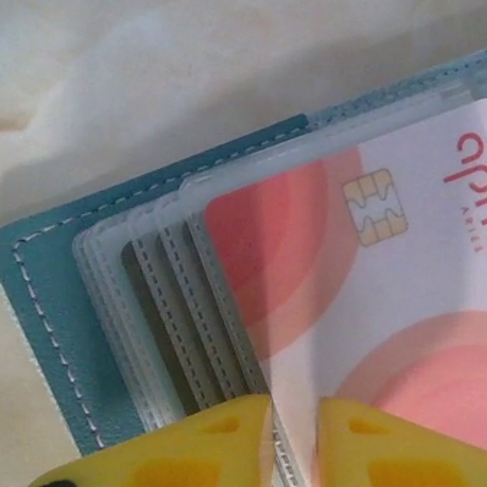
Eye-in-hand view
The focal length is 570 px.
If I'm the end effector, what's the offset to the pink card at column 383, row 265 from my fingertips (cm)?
1.5 right, 2.3 up, 1.3 forward
